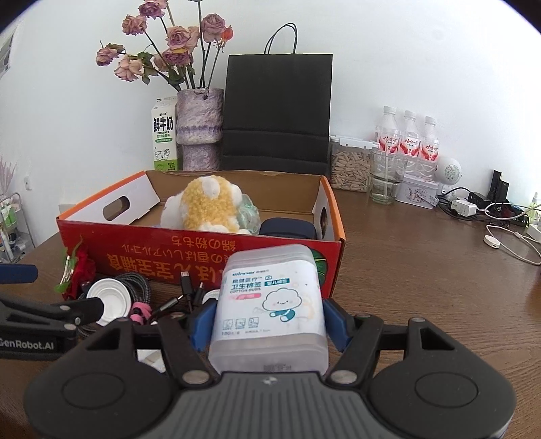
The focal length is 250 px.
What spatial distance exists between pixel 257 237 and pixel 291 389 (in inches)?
6.14

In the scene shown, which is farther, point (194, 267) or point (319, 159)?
point (319, 159)

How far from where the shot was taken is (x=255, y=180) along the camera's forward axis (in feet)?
1.35

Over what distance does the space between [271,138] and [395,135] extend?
12.47 inches

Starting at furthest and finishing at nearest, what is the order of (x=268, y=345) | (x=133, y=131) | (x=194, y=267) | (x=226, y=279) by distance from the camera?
(x=133, y=131)
(x=194, y=267)
(x=226, y=279)
(x=268, y=345)

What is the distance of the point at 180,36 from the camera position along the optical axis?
0.37 m

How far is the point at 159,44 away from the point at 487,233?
104.7cm

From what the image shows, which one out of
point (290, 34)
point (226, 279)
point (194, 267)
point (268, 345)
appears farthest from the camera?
point (290, 34)

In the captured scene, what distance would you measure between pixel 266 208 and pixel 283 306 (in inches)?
12.86

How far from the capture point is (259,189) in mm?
418

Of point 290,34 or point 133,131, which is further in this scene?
point 133,131

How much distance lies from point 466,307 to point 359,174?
41.4 centimetres

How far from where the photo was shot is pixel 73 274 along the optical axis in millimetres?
204

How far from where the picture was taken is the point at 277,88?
50.1cm

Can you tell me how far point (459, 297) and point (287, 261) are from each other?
246mm

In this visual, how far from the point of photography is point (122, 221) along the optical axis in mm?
344

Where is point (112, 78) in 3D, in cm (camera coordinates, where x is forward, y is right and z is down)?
(62.2, -57.2, -59.6)

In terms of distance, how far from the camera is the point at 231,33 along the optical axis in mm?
369

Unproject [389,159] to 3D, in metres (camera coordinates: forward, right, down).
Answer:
(0.490, 0.261, -0.187)

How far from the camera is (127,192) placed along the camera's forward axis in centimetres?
36.7

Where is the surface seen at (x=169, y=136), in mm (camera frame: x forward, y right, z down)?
(613, -282, -297)

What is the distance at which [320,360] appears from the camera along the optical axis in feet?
0.34

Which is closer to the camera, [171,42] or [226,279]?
[226,279]
